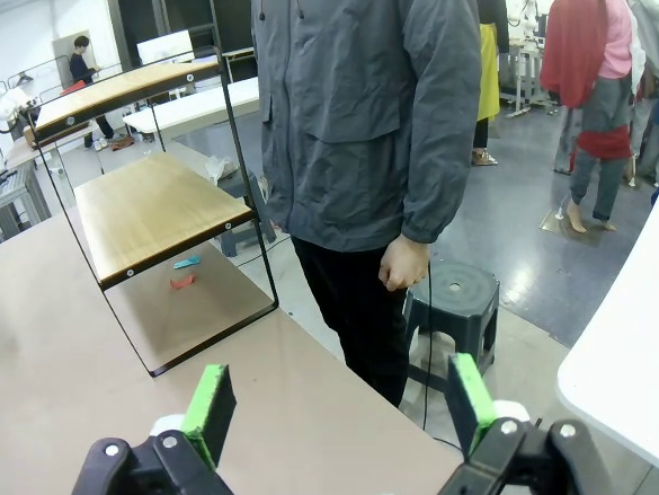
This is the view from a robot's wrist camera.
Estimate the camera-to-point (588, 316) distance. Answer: roughly 1.54 m
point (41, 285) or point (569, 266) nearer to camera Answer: point (41, 285)
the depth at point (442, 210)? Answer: roughly 0.63 m
